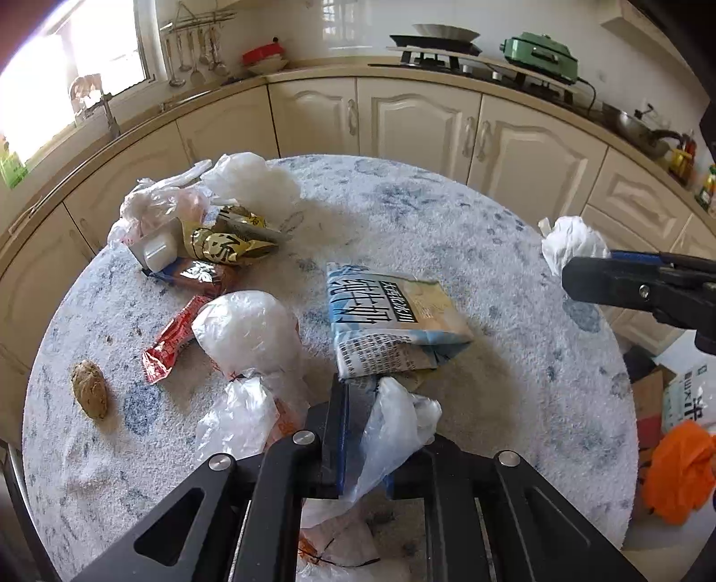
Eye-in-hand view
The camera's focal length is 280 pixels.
farther from camera: point column 553, row 201 than point column 355, row 257? (Y/N)
=> Y
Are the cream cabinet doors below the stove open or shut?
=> The cabinet doors below the stove are shut.
Need depth of the thin plastic bag at column 398, row 430 from the camera.
=> That's 7.6 centimetres.
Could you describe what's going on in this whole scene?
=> Black gripper arms reach over a round table scattered with crumpled plastic bags, snack wrappers and a small brown nut-like object. One of the grippers is holding a piece of clear plastic, and another at the right holds something white and crumpled. Behind the table is a curved kitchen counter with cream cabinets, a stove, pans and a bright window.
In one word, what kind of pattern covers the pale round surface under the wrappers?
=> Floral
